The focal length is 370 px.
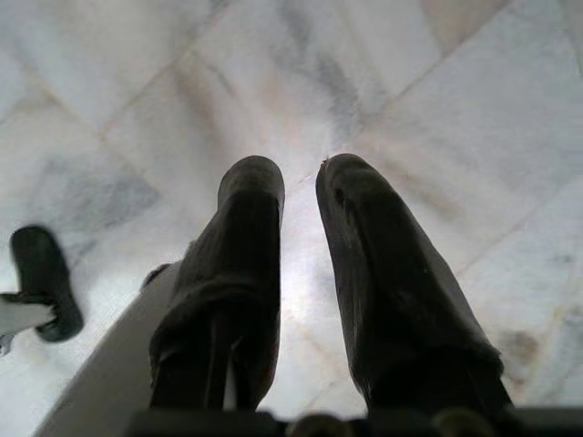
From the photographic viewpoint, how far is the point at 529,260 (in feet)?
2.215

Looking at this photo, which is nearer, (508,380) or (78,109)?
(78,109)

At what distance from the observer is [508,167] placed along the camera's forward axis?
644mm

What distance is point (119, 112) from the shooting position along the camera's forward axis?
570mm

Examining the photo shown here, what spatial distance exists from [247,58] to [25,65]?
0.334m

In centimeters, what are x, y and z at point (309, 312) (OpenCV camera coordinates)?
(3.9, 17.5, 64.0)

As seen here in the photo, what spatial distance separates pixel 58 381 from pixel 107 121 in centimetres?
44.8

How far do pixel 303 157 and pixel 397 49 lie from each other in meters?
0.235

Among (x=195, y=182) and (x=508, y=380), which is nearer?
(x=195, y=182)

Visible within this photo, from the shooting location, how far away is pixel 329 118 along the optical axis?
0.601 metres

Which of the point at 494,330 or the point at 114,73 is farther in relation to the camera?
the point at 494,330

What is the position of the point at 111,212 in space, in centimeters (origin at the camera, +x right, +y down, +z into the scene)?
(-28.4, -0.1, 58.8)

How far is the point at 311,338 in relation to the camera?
2.124 ft

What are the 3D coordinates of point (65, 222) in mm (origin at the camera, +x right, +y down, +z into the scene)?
(-357, 15, 583)

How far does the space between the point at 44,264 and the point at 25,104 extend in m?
0.250

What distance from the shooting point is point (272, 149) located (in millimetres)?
600

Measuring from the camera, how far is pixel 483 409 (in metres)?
0.071

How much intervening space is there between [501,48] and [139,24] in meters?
0.594

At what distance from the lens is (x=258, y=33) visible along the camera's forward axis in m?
0.574

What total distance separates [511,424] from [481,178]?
2.185 ft

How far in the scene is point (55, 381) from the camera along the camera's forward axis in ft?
2.026
